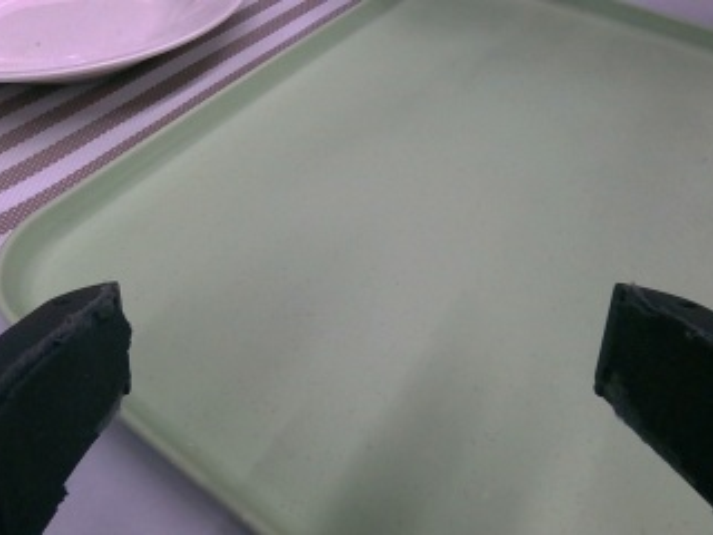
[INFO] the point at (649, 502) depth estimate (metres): 0.15
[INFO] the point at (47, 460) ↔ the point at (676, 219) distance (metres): 0.25
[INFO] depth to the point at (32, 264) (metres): 0.16
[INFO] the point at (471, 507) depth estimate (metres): 0.14
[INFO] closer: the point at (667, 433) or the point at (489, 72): point at (667, 433)
